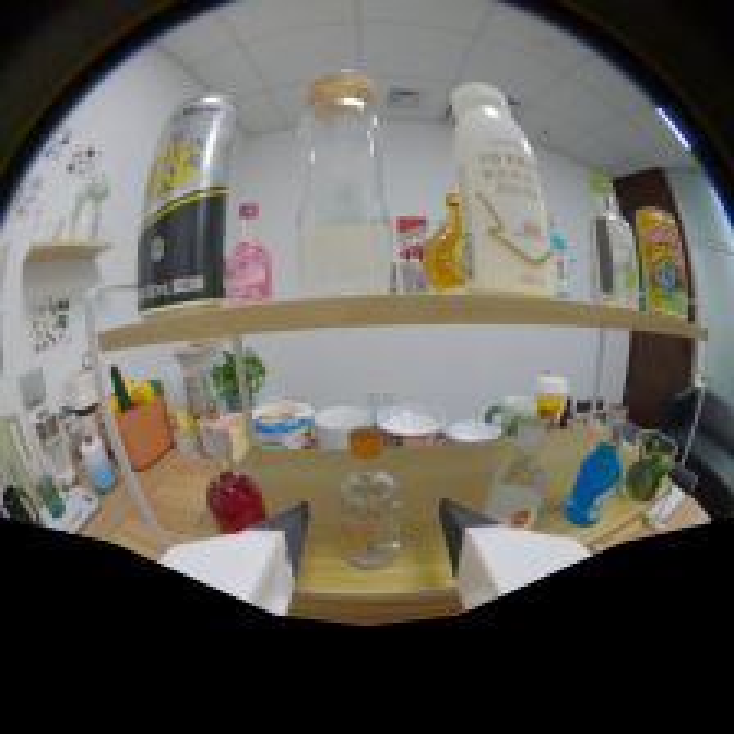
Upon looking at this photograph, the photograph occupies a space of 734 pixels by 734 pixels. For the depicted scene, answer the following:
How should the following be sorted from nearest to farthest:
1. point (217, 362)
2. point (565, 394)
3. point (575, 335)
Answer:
point (565, 394), point (217, 362), point (575, 335)

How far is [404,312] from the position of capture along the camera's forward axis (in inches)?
3.85

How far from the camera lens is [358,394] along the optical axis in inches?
81.17

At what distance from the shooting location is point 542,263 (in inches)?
4.45

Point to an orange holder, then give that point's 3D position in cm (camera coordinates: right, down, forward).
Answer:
(145,430), at (-50.8, 14.2, 49.8)

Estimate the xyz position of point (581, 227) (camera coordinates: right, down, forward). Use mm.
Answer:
(1886, -1246, 1723)

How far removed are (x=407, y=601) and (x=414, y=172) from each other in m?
2.23

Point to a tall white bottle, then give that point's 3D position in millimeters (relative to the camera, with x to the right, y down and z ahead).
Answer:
[499,188], at (65, -88, 108)

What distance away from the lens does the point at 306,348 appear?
198.4 cm

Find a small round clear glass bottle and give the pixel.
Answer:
(368, 522)

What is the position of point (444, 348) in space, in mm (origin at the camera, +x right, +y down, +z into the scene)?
(543, -142, 1974)

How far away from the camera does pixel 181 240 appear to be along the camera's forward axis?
4.17 inches

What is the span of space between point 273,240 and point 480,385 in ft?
6.03

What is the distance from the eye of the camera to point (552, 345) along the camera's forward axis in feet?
6.41

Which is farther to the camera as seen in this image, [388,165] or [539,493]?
[388,165]

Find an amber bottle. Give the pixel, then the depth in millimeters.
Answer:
(447,247), 214 millimeters

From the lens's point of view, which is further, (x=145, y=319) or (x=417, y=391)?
(x=417, y=391)

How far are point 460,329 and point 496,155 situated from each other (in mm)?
1937

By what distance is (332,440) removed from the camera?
53.7cm

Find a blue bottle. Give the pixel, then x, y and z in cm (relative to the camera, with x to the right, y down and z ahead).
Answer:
[594,483], at (16.8, 8.5, 14.7)

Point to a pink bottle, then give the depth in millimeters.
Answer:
(247,253), 215 millimeters

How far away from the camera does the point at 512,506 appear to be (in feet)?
0.47

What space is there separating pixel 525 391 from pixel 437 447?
6.876 feet
